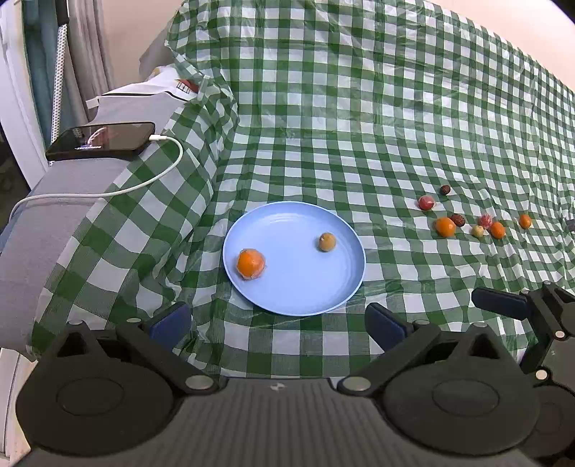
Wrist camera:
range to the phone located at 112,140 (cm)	28
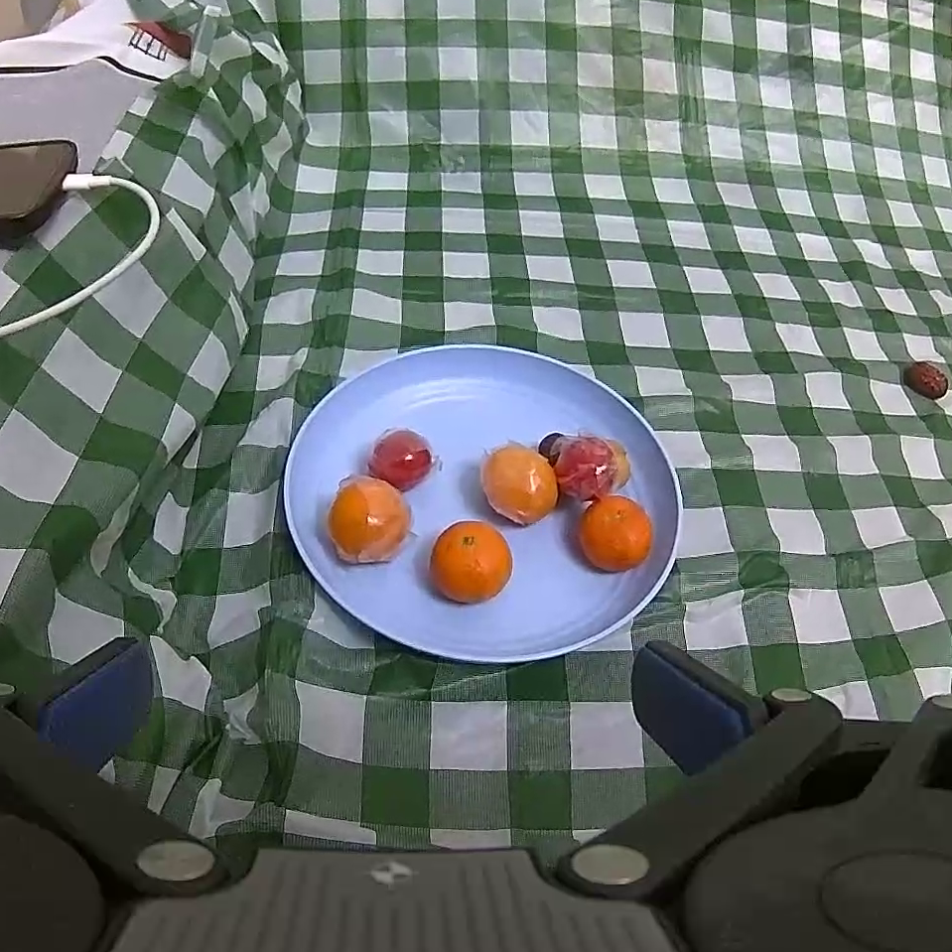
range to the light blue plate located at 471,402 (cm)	42
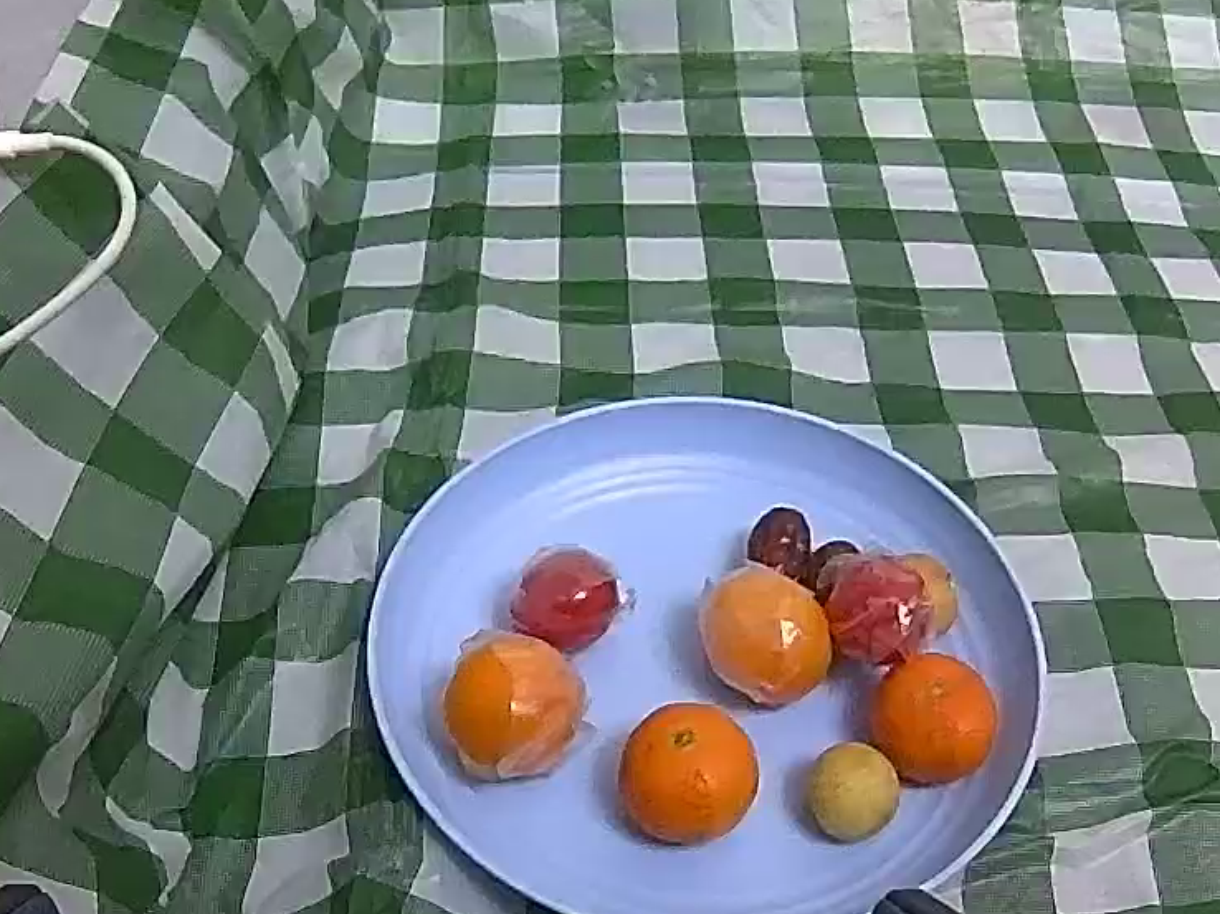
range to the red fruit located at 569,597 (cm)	36
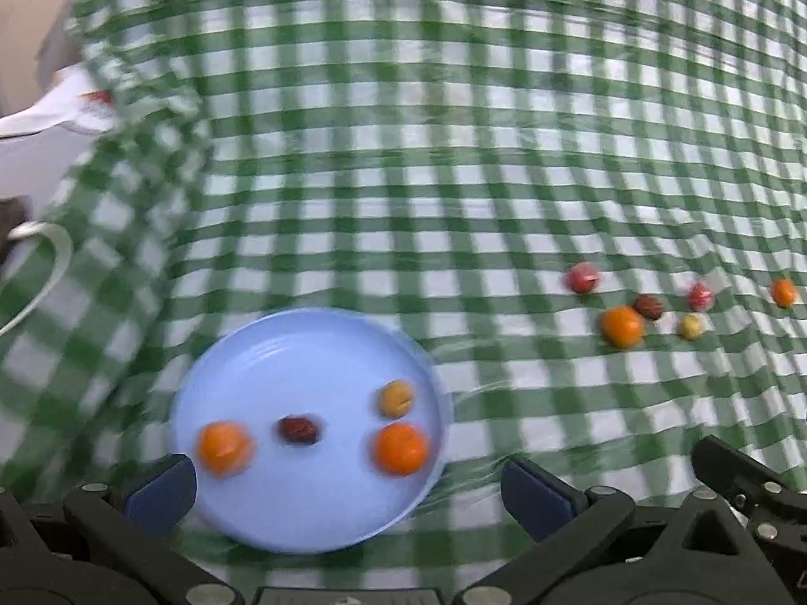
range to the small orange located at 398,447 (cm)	31
